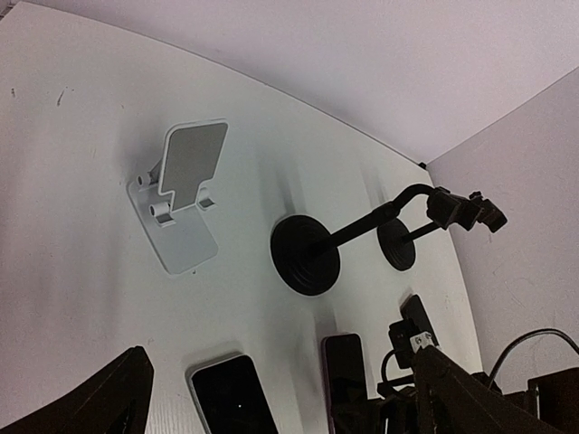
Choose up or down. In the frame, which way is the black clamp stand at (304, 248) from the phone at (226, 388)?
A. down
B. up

B.

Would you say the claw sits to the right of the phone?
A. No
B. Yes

B.

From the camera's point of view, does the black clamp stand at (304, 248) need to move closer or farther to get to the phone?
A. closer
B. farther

A.

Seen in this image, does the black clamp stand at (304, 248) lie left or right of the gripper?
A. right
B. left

A.

